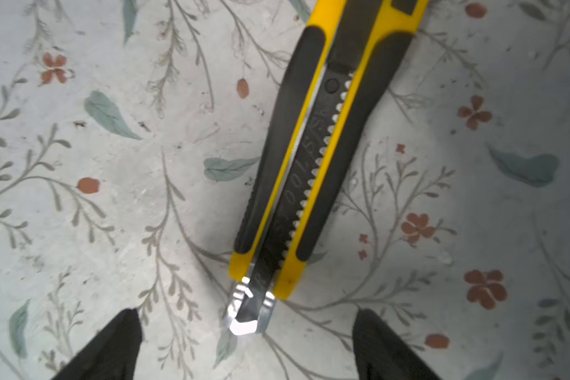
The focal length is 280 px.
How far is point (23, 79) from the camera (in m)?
0.135
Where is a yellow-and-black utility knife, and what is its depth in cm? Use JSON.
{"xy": [332, 118], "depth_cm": 10.7}
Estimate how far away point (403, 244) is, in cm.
12.0
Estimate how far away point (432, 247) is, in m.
0.118
